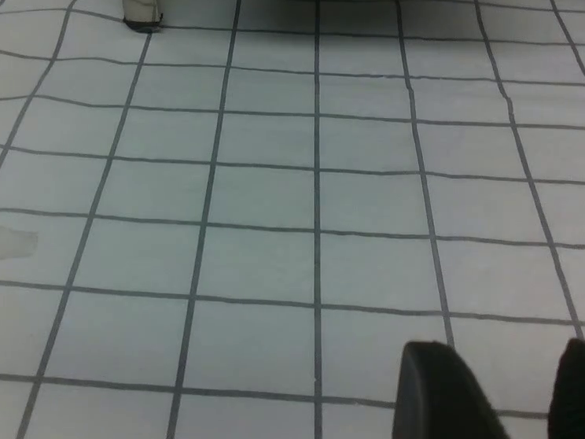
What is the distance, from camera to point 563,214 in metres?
0.347

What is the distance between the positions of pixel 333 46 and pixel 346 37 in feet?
0.045

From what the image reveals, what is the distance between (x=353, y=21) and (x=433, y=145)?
13.7 centimetres

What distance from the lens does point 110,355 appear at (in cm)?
26.3

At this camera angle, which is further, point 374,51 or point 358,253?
point 374,51

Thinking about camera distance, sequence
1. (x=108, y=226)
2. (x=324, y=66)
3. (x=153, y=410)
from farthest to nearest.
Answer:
(x=324, y=66), (x=108, y=226), (x=153, y=410)

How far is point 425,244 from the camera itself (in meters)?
0.324

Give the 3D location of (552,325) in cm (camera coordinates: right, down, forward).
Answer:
(10.4, 4.2, 29.6)

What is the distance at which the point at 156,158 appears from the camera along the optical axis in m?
0.352

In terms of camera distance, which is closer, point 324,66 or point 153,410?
point 153,410

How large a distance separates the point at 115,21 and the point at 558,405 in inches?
15.71

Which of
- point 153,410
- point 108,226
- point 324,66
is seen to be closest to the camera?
point 153,410

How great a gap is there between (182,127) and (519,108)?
0.189 metres

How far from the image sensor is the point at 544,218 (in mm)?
344

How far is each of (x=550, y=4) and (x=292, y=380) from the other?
37.0 cm

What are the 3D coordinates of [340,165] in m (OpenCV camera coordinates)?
(0.024, -0.027, 0.361)

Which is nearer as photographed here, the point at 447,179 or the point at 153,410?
the point at 153,410

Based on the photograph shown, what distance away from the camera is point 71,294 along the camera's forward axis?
11.14 inches

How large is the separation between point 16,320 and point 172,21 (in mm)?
251

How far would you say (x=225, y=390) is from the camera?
0.257 meters

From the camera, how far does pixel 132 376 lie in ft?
0.843

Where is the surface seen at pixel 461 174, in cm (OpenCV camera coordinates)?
(8.4, -2.3, 36.5)

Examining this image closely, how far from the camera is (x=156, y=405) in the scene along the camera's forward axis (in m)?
0.249
